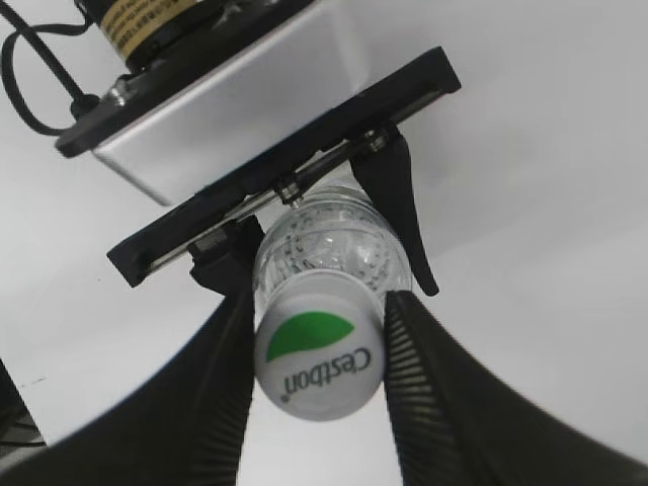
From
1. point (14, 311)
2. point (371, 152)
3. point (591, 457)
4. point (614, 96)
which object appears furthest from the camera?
point (14, 311)

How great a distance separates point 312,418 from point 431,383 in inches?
1.55

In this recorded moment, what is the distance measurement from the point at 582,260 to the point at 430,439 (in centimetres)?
23.5

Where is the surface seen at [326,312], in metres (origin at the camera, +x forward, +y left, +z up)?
(0.105, 0.000, -0.019)

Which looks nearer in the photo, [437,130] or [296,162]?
[296,162]

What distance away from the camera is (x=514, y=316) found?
0.285 metres

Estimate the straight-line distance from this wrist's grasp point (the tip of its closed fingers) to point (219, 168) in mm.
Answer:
47

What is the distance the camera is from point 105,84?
277 mm

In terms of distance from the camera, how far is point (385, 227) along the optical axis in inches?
6.94

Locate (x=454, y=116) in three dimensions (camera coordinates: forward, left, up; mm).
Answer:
(274, -70, 59)

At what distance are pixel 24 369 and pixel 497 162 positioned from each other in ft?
1.001

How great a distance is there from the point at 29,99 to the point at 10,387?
6.86 inches

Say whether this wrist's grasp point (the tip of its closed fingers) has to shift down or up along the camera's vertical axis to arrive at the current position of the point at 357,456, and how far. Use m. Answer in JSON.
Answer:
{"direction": "down", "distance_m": 0.114}

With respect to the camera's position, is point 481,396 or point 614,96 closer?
point 481,396

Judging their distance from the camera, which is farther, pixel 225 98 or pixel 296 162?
pixel 296 162

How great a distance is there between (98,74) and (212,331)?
0.232 meters

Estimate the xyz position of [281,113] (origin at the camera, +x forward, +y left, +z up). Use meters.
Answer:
(0.120, 0.011, 0.027)

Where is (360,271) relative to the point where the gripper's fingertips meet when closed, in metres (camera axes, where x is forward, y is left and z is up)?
(0.043, -0.013, 0.010)

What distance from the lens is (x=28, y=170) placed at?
287 millimetres

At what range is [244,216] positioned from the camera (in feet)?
0.705

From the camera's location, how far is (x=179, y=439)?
0.214ft

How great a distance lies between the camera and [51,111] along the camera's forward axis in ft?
0.922

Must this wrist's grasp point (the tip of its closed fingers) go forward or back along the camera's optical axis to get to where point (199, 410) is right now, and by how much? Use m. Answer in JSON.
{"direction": "back", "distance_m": 0.049}

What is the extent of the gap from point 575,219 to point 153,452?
26.9 cm

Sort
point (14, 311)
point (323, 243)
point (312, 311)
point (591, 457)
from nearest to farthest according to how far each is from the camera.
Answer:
1. point (591, 457)
2. point (312, 311)
3. point (323, 243)
4. point (14, 311)

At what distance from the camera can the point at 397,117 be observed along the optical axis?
200mm

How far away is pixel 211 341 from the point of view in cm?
9.3
